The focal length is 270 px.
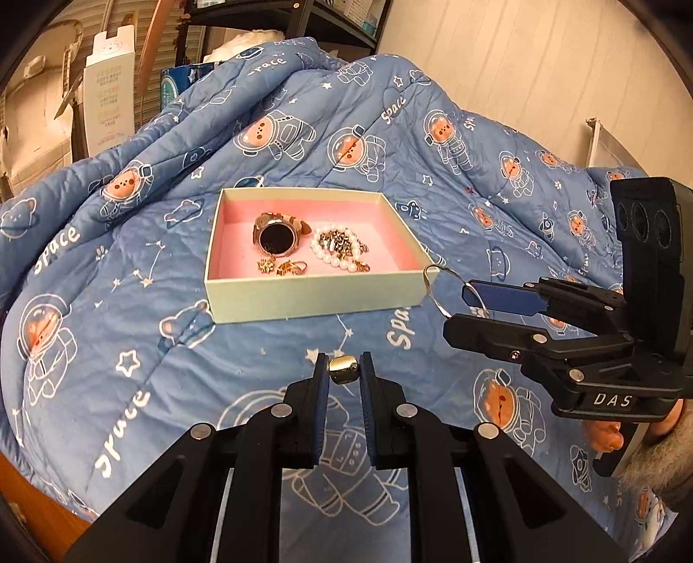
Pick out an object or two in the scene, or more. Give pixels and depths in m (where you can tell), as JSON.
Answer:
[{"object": "pearl bracelet", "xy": [338, 253]}, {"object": "blue astronaut-print quilt", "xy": [130, 347], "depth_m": 0.153}, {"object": "white carton", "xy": [108, 100]}, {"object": "rose-gold watch", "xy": [277, 238], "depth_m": 0.258}, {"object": "small gold ring", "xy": [343, 369]}]

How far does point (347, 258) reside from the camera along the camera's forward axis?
0.292 meters

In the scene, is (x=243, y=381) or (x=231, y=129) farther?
(x=231, y=129)

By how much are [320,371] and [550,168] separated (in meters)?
0.732

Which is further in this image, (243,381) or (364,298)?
(364,298)

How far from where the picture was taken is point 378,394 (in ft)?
0.289

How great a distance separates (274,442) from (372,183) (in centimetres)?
40.2

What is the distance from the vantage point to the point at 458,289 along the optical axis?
0.301 metres

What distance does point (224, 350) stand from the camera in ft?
0.603

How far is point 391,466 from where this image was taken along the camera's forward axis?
66 mm

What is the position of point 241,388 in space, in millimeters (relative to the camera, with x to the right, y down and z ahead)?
(-73, 67, 166)

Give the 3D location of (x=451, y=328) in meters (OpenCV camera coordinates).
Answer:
(0.053, 0.018, 0.124)

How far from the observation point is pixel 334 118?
340mm

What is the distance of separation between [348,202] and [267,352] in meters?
0.214

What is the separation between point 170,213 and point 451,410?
1.219 feet

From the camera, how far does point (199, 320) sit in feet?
0.636

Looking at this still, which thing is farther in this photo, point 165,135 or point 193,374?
point 165,135

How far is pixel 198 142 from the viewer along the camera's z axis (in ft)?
0.901
